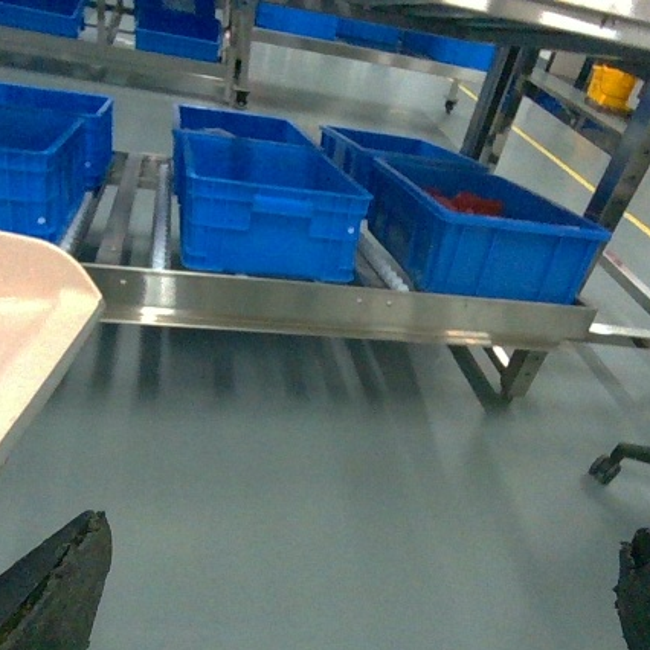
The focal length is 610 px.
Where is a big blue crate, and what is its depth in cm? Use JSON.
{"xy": [267, 209], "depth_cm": 110.8}
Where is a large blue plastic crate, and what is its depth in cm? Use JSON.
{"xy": [0, 167], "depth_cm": 100.4}
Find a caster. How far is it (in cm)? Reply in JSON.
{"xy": [603, 469], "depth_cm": 140.3}
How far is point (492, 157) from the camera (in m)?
1.834
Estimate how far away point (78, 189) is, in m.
1.366
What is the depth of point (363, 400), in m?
1.350
